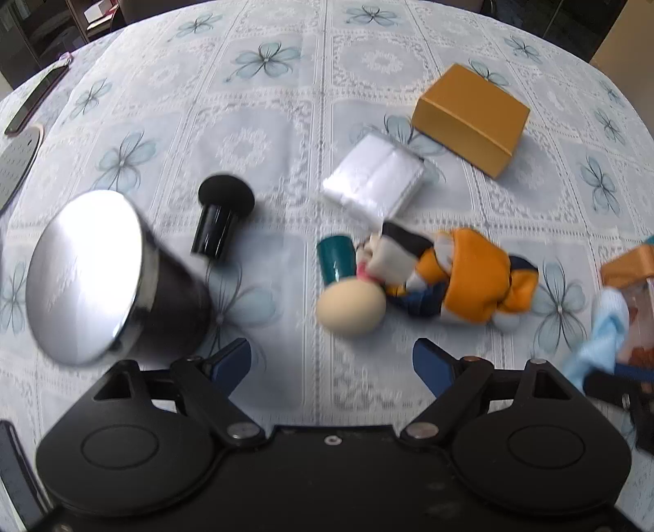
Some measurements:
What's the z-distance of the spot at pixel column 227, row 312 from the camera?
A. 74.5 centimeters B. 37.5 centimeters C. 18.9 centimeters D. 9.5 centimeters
C
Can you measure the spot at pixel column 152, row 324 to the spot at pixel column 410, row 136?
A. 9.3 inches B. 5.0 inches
A
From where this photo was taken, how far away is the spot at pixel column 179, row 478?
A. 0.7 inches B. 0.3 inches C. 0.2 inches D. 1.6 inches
D
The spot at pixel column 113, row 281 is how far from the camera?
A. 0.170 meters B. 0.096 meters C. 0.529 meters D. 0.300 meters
B
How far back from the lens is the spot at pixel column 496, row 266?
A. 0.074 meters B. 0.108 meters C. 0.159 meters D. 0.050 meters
C
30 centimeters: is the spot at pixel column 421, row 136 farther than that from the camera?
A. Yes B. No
B
